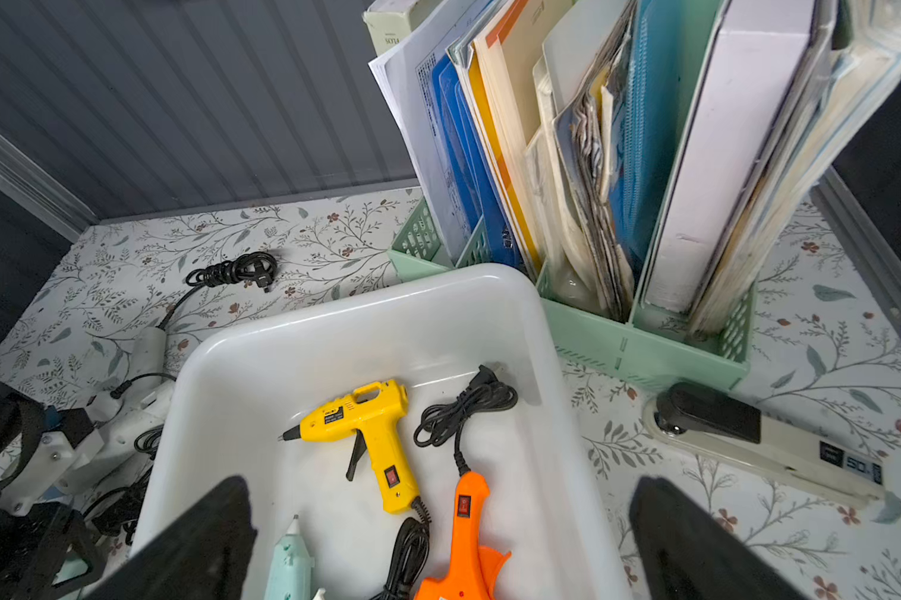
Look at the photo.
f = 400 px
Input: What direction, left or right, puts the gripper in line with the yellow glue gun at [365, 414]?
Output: Left, no doubt.
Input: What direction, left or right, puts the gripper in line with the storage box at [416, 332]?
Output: Left, no doubt.
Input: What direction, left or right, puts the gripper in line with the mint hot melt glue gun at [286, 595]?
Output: Left, no doubt.
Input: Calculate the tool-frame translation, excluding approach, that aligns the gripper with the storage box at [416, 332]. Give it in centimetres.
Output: Aligning the claw with the storage box at [416, 332] in the tool frame takes 3.3 cm to the left and 12.8 cm down.
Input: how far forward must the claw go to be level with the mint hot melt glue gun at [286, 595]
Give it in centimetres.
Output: 11.3 cm ahead.
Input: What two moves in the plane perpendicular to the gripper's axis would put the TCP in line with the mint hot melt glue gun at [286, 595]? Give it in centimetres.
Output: You'd move 13.1 cm to the left and 27.1 cm down.
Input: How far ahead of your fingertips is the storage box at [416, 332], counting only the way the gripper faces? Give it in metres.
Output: Still 0.248 m.
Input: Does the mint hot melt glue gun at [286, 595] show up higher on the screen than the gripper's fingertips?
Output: No.
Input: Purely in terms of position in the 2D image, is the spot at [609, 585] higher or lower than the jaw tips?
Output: The spot at [609, 585] is lower in the 2D image.
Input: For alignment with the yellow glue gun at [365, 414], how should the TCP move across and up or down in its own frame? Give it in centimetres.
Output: To line the gripper up with the yellow glue gun at [365, 414] in its own frame, it should move 8.3 cm to the left and 20.3 cm down.
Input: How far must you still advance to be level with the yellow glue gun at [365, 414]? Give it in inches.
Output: Still 8.9 in.
